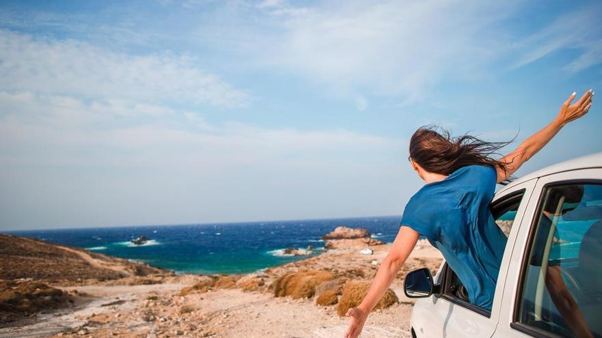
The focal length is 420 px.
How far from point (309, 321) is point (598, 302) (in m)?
9.74

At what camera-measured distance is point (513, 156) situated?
9.29 feet

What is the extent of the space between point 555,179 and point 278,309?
39.0 ft

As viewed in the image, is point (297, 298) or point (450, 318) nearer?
point (450, 318)

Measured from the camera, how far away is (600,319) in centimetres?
150

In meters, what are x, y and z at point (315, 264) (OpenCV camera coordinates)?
(1.01, 6.55, 28.66)

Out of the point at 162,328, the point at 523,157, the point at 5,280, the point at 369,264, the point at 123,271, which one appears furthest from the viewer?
the point at 123,271

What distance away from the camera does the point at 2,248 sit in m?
32.8

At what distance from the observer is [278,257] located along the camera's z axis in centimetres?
5062

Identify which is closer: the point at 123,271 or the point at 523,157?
the point at 523,157

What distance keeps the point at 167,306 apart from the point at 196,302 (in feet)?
3.45

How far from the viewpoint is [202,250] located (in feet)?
228

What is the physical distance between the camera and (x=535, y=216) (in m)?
1.78

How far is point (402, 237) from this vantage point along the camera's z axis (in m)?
2.10

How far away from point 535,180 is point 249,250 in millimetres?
66100

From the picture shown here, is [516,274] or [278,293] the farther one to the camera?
[278,293]

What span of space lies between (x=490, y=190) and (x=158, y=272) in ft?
117

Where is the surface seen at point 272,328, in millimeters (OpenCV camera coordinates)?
(-684, 3860, 10109)

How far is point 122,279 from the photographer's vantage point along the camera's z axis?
25703 mm

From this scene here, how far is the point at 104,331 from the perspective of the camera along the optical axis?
34.7 feet

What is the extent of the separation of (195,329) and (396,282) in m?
8.41

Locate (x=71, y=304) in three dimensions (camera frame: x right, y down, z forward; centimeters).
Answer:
(-870, 514, 1590)

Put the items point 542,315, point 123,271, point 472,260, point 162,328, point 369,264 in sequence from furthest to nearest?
point 123,271
point 369,264
point 162,328
point 472,260
point 542,315
